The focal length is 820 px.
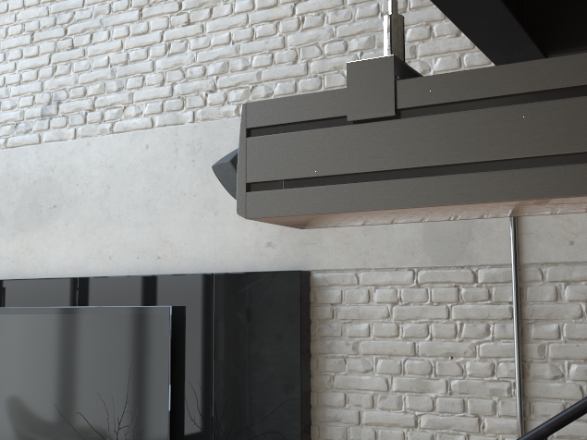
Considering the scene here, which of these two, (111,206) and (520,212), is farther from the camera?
(111,206)

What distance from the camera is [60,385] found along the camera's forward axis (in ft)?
14.0

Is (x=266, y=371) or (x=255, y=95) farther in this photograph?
(x=255, y=95)

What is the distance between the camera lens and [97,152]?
14.8 ft

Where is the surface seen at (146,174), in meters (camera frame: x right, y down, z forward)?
(-0.78, -0.24, 4.35)

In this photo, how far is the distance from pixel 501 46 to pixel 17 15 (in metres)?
3.60

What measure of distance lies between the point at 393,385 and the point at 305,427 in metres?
0.45

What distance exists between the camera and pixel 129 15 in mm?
4512

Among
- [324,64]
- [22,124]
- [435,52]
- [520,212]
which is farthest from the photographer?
[22,124]

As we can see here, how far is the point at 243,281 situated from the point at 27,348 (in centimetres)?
138

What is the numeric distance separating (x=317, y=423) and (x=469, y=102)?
3.19 m

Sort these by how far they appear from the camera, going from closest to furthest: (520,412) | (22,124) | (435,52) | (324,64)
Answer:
(520,412)
(435,52)
(324,64)
(22,124)

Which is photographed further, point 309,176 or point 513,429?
point 513,429

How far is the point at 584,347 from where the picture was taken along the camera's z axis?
10.5 feet

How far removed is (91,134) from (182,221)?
82 cm

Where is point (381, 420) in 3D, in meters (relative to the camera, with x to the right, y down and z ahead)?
(0.38, 0.88, 3.58)

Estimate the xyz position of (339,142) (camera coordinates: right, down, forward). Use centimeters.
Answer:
(4, -7, 77)

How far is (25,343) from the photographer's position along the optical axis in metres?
4.43

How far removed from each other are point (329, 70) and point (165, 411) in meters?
1.82

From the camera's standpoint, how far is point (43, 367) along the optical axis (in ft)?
14.3

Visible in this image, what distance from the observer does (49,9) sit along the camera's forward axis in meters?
4.82

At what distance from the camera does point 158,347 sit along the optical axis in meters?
4.00

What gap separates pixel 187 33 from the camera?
431cm
